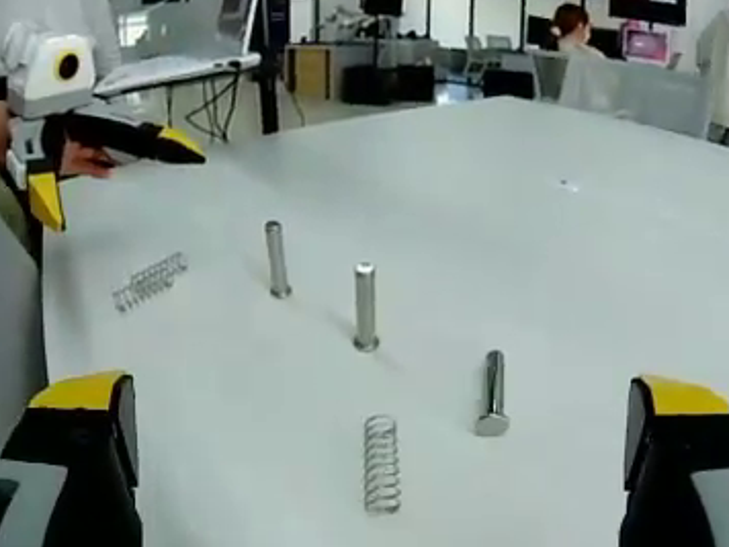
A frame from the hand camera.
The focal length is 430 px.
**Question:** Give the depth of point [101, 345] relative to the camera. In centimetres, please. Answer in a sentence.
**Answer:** The distance between the lens and point [101, 345] is 26.1 cm.

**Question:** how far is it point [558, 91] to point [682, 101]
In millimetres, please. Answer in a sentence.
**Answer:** The segment joining point [558, 91] and point [682, 101] has a length of 421 mm.

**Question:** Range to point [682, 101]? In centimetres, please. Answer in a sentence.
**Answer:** In this image, the depth of point [682, 101] is roughly 83.8 cm.

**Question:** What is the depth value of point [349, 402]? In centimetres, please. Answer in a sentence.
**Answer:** Point [349, 402] lies at roughly 23.3 cm from the camera.

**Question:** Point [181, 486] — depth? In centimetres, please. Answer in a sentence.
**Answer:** In this image, the depth of point [181, 486] is roughly 17.9 cm.

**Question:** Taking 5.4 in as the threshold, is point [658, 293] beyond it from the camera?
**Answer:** Yes.

